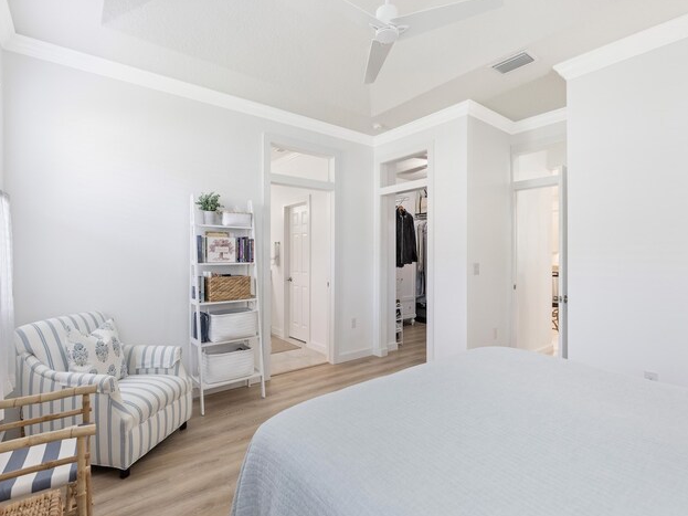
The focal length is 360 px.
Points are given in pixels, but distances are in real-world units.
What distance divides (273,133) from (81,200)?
1759 millimetres

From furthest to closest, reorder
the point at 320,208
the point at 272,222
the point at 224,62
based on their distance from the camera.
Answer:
the point at 272,222 > the point at 320,208 > the point at 224,62

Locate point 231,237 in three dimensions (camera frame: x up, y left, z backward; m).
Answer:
(0.19, 1.01, -3.20)

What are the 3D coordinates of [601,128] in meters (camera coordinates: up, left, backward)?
(0.94, -1.87, -2.63)

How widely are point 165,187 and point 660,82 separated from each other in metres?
3.68

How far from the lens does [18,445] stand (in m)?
1.22

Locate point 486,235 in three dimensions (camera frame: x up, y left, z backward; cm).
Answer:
(22, -144, -365)

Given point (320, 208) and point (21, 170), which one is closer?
point (21, 170)

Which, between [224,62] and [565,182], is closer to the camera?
[224,62]

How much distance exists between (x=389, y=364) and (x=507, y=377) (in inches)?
107

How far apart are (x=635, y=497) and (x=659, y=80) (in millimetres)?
2742

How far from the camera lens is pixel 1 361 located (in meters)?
1.63

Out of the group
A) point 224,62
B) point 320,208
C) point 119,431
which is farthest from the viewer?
point 320,208

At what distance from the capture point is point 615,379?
1524mm

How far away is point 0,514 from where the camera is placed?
1.18m

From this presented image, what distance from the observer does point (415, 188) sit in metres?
4.08

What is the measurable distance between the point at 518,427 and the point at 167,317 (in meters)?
2.76

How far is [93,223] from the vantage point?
2.66 m

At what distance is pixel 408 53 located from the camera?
293cm

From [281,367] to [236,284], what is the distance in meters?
1.32

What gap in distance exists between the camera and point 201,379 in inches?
112

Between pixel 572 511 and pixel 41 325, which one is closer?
pixel 572 511

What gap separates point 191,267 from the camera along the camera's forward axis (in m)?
3.09
